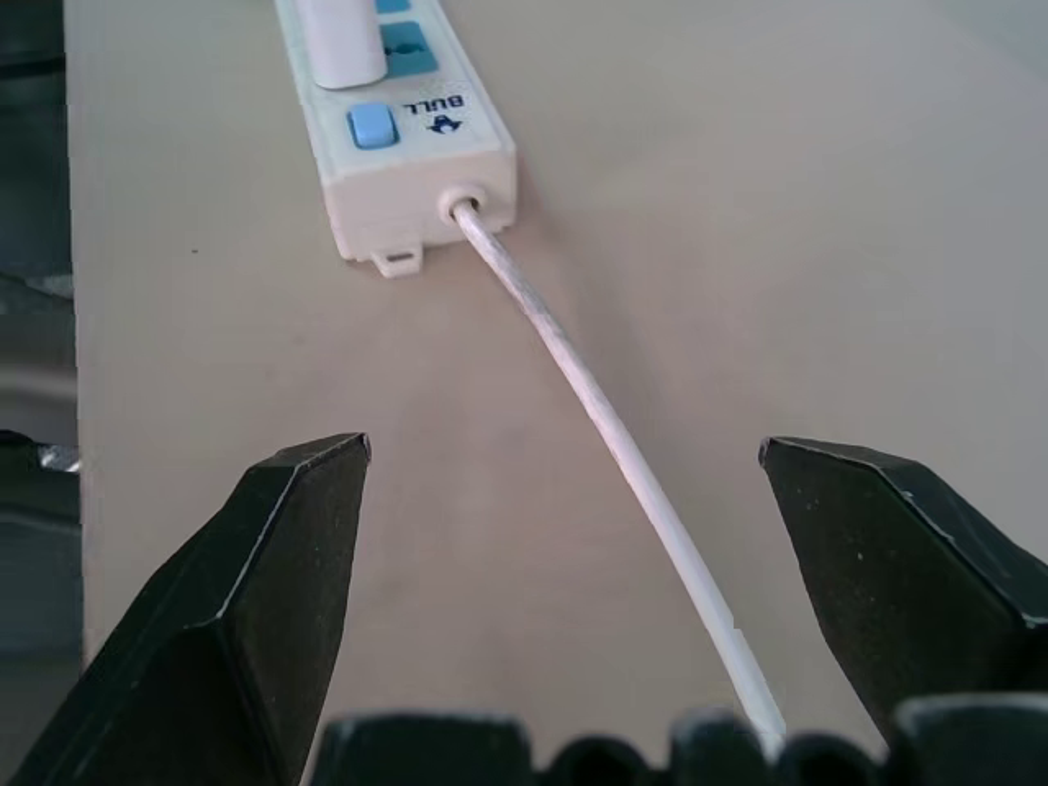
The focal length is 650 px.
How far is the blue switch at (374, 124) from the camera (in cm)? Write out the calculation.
Real size ≈ 1.2 cm
Opposite edges: (351, 131), (393, 120)
Size in the image = √((393 - 351)² + (131 - 120)²) = 43 px
Distance from the camera = focal length × real size / size in the image = 650 × 1.2 / 43 = 18.1 cm
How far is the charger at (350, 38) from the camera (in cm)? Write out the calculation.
Real size ≈ 2.2 cm
Opposite edges: (306, 47), (380, 33)
Size in the image = √((380 - 306)² + (47 - 33)²) = 75 px
Distance from the camera = focal length × real size / size in the image = 650 × 2.2 / 75 = 19.1 cm
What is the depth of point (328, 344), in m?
0.191
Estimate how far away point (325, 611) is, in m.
0.080
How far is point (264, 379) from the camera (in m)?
0.183
